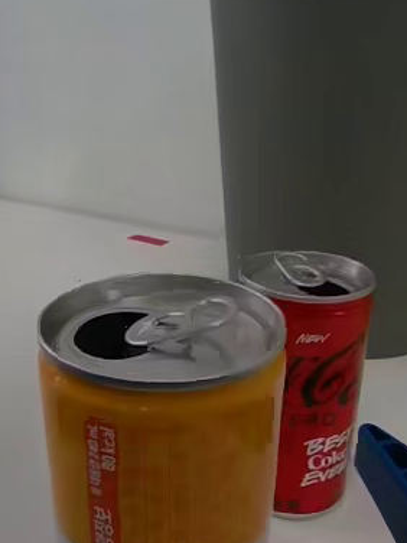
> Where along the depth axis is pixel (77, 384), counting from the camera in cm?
I'd estimate 10.2 cm.
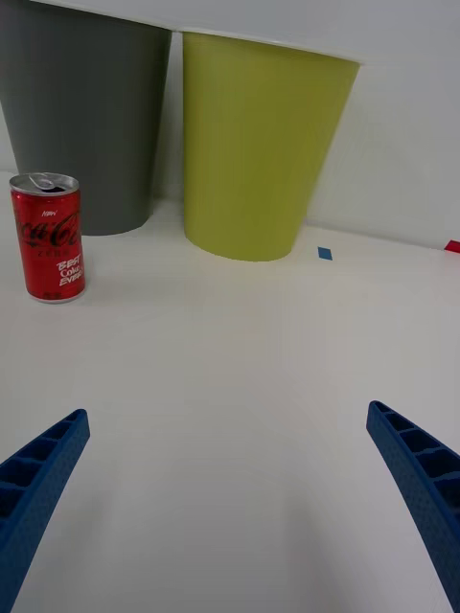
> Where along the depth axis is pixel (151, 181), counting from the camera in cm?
I'd estimate 51.1 cm.
